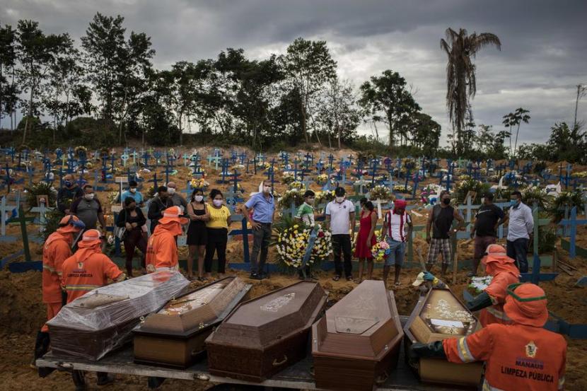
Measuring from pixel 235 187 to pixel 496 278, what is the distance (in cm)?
1199

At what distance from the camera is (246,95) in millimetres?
34219

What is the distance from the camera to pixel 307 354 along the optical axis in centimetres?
362

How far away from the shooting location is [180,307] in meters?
3.81

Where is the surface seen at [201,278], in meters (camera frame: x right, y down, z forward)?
(-1.48, 1.35, 7.07)

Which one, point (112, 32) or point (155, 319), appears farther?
point (112, 32)

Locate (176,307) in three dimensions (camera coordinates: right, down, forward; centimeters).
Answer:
(-103, 98, 385)

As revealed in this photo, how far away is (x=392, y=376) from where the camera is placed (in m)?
3.25

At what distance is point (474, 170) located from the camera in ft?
72.8

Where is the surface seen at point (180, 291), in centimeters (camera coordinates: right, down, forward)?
(-115, 98, 447)

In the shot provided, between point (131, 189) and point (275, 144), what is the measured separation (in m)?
25.6

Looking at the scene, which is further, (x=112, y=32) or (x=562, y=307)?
(x=112, y=32)

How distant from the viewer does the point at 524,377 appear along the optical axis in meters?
2.72

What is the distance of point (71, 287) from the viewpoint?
4.37m

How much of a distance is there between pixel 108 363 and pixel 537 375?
3.09 meters

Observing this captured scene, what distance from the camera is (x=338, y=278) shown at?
7.39 metres

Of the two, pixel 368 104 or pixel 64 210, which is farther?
pixel 368 104

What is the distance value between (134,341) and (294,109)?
33186 mm

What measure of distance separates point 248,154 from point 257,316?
2783 cm

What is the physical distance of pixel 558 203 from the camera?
10.8 metres

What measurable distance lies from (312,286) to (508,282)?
1.83 m

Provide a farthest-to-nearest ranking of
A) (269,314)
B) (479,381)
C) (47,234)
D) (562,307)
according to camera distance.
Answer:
(47,234) → (562,307) → (269,314) → (479,381)

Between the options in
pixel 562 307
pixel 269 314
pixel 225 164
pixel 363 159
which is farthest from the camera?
pixel 363 159
